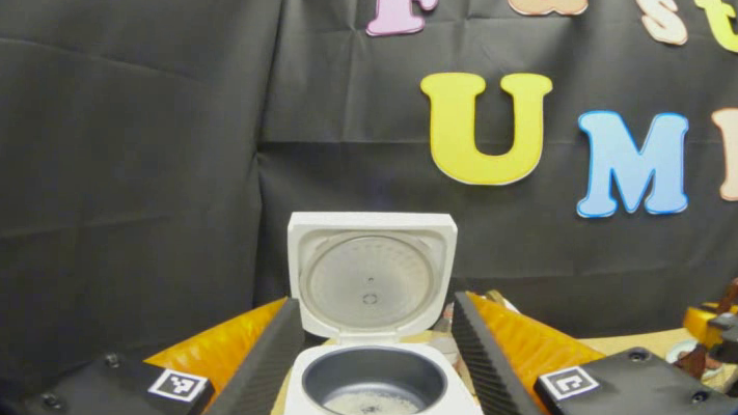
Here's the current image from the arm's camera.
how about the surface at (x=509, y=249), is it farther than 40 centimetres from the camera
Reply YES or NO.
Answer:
YES.
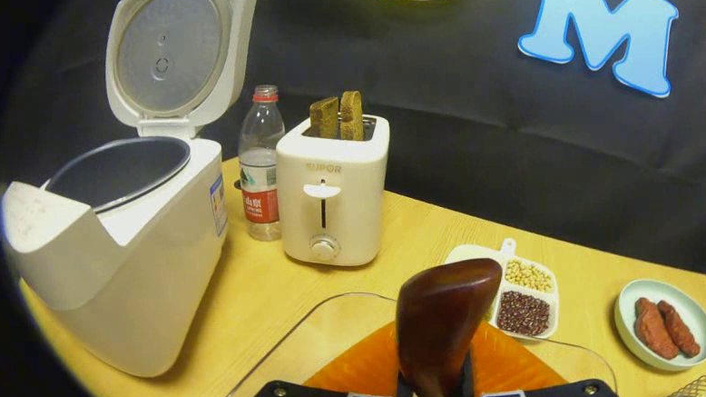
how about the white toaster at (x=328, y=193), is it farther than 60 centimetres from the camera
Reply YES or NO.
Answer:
NO.
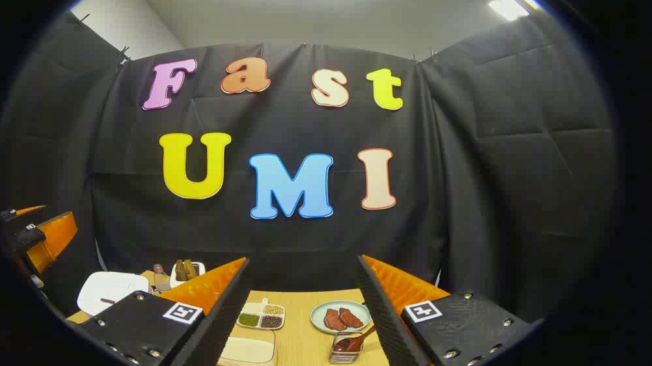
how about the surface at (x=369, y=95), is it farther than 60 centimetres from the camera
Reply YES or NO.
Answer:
YES.
